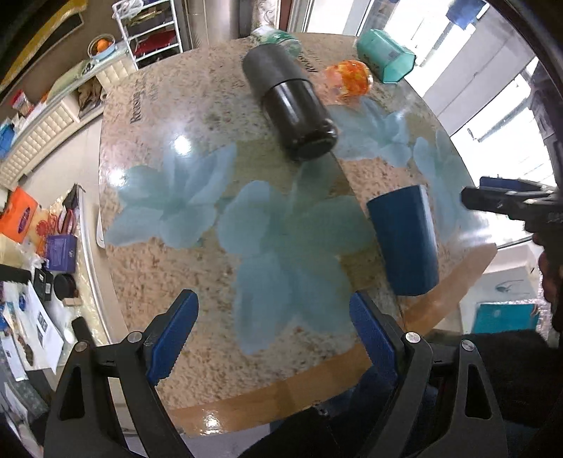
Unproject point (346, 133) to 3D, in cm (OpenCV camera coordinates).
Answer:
(10.4, -15.0, 28.6)

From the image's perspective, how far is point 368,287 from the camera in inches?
9.47

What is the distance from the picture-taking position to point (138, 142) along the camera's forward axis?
9.90 inches

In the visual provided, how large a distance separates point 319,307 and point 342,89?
0.31 meters

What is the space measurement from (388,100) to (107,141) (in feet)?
1.68

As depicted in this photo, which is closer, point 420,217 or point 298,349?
point 420,217

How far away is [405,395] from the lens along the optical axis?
4.3 cm

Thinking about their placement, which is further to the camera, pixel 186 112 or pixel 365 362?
pixel 186 112

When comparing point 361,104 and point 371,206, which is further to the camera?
point 361,104

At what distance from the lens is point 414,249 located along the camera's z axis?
0.638 ft

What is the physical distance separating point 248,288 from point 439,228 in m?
0.30

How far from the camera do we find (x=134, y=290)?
8.33 inches

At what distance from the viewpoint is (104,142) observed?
246 millimetres

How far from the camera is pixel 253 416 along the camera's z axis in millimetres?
193

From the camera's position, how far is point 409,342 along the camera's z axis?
65mm

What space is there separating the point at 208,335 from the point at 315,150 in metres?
0.24

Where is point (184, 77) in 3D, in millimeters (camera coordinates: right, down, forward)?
(-166, -281, 287)
